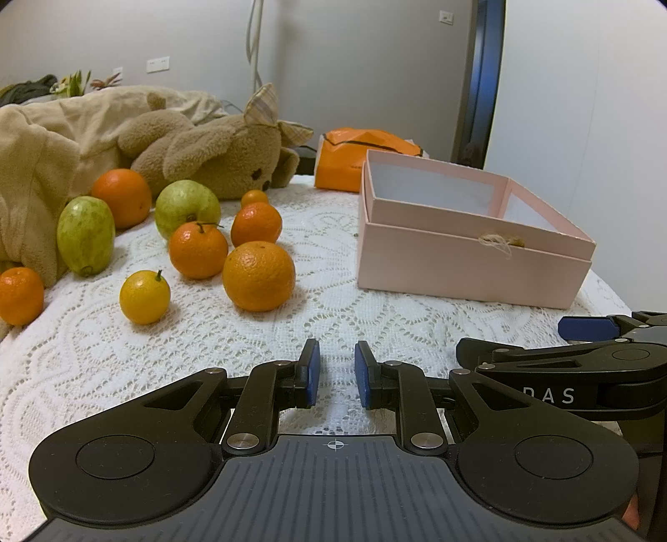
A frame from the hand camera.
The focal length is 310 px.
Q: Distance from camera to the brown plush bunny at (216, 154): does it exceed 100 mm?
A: Yes.
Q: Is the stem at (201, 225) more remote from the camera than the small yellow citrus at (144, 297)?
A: Yes.
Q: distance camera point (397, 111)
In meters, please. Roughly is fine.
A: Its depth is about 1.69 m.
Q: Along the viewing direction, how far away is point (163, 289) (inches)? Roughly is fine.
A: Around 7 in.
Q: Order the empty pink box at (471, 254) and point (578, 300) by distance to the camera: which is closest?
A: It looks like the empty pink box at (471, 254) is nearer.
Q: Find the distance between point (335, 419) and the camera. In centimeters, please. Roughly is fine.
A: That's 13 cm.
